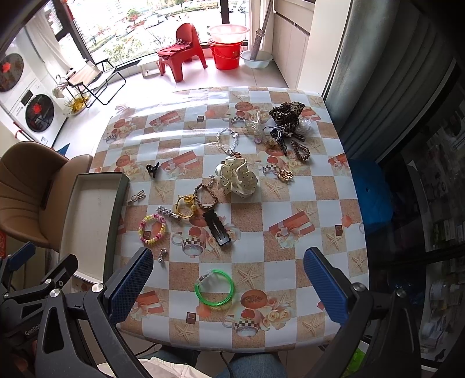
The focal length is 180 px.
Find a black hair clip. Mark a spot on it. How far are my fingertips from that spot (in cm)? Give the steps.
Where the fingertips would meet: pixel (229, 247), depth ≈ 12.9 cm
Black hair clip: pixel (217, 228), depth ≈ 36.6 cm
Forward = object depth - fingertip depth = 36.6 - 12.9 = 23.7 cm
Right of the fingertips ≈ -2.3 cm
Down from the fingertips ≈ 2.6 cm
Distance = sqrt(forward^2 + right^2 + down^2) = sqrt(23.7^2 + (-2.3)^2 + 2.6^2) = 24.0 cm
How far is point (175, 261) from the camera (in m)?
0.35
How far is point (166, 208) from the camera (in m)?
0.39
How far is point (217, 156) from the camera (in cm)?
43.3
